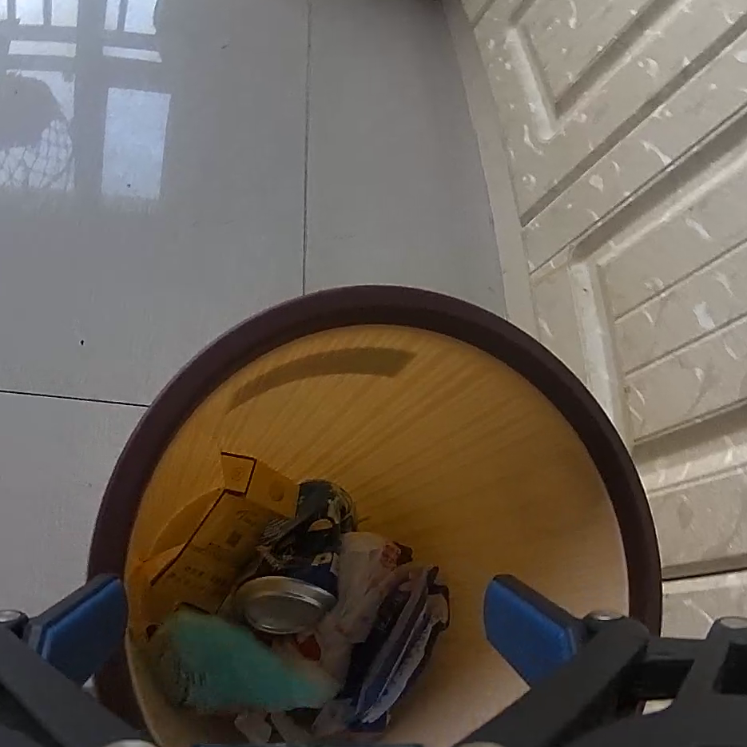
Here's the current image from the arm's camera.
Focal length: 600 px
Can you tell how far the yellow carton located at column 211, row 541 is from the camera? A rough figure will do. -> 34 cm.
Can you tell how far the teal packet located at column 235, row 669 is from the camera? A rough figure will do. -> 30 cm.
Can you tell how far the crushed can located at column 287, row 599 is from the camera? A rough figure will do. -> 34 cm.
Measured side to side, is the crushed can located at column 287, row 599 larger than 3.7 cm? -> Yes.
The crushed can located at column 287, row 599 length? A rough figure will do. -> 10 cm.
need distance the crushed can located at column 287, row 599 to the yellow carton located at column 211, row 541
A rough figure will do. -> 6 cm.
